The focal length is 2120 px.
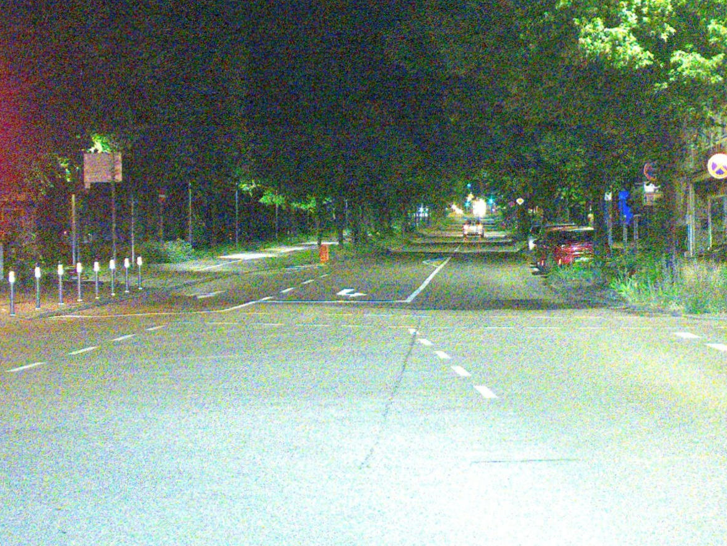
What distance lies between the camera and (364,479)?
12514 mm

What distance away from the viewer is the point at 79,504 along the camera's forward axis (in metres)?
11.5

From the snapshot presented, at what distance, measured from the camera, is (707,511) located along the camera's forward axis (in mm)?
11392

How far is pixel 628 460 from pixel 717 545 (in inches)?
142

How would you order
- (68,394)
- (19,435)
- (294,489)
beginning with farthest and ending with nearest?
(68,394) > (19,435) > (294,489)

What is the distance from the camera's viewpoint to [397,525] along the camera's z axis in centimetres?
1072

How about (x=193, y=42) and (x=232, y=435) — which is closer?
(x=232, y=435)

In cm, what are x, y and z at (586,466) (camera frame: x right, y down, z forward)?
(140, 120, 1333)

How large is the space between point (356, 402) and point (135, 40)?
153ft

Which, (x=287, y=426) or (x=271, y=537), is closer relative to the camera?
(x=271, y=537)

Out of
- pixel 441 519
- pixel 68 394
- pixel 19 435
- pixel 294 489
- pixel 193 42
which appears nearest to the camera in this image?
pixel 441 519

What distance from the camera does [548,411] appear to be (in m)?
17.6

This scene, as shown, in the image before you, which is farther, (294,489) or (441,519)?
(294,489)

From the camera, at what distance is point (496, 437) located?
15.2m

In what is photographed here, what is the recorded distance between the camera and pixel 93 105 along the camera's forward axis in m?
59.5

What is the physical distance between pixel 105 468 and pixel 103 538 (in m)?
2.71

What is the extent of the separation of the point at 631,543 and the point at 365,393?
363 inches

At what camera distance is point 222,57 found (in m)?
71.5

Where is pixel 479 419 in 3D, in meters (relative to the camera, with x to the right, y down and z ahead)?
(0.91, 1.14, 16.69)

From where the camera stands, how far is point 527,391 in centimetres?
1980

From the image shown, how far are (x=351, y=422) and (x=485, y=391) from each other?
140 inches

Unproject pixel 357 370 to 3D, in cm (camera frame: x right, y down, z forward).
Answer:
(-7, 103, 2261)

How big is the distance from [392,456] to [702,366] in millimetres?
9798
